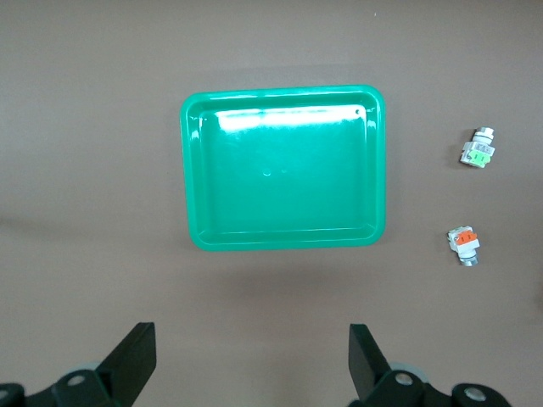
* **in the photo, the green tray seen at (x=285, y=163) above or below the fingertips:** above
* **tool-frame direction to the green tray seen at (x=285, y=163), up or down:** up
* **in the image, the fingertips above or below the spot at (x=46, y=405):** above
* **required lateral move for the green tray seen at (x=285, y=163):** right
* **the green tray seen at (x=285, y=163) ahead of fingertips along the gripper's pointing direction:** 41.2 cm
